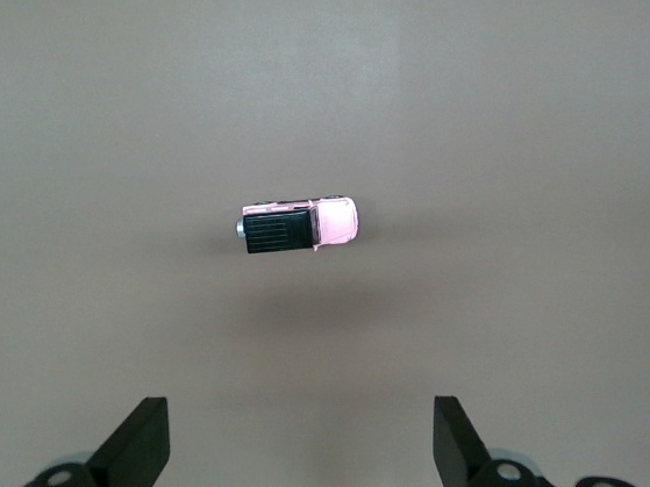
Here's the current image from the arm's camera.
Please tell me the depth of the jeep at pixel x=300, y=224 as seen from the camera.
The jeep at pixel x=300, y=224 sits about 18.7 in away.
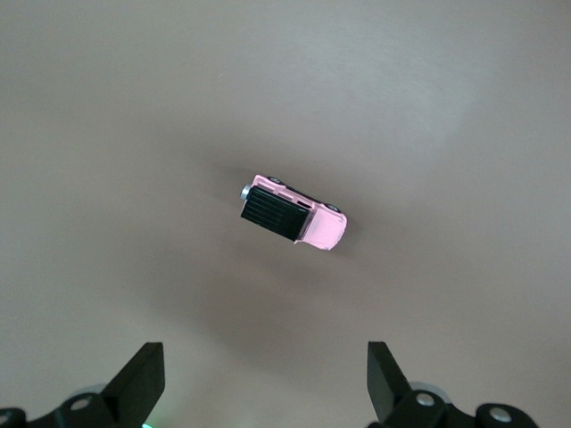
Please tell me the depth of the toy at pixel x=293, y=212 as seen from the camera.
The toy at pixel x=293, y=212 sits about 15.3 in away.
